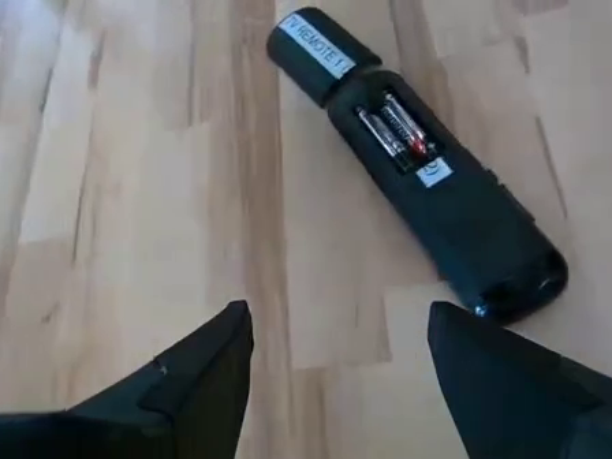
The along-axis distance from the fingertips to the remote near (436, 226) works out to 8 cm.
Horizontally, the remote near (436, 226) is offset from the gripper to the right.
